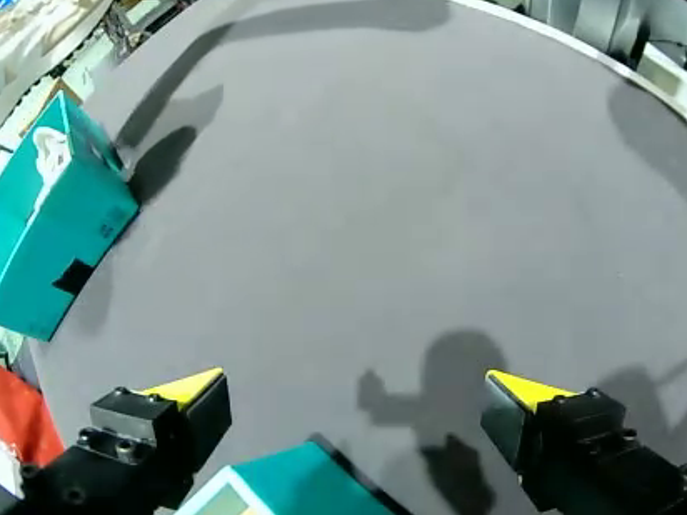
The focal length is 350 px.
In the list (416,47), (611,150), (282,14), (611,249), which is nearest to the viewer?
(611,249)

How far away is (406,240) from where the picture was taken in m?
0.339

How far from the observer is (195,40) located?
2.103 ft

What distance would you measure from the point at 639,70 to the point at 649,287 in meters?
0.782

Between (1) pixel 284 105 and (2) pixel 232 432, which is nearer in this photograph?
(2) pixel 232 432

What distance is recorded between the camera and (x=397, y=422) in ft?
0.918

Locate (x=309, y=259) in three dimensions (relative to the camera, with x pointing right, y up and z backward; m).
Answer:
(-0.035, -0.002, -0.359)

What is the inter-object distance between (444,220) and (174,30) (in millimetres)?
882

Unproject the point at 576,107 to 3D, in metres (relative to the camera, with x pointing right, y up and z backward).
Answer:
(0.291, 0.191, -0.346)

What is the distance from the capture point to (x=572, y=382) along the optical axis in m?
0.249

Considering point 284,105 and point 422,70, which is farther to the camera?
point 284,105

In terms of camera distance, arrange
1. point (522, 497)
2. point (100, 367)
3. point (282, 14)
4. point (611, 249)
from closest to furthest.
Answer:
point (522, 497) < point (611, 249) < point (100, 367) < point (282, 14)

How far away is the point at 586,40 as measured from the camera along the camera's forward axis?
0.561 metres

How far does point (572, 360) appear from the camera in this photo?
256 millimetres

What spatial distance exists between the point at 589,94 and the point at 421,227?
1.023 ft

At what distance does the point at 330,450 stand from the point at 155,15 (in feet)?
9.424

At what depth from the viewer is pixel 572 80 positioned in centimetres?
36.2

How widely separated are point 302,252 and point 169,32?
2.701 ft

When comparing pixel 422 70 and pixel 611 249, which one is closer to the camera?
pixel 611 249

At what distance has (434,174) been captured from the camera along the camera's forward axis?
358 mm

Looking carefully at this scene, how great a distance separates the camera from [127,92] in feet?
2.102

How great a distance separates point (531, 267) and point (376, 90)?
29.5 centimetres

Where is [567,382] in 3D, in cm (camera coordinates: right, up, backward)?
(19.4, -11.2, -25.0)
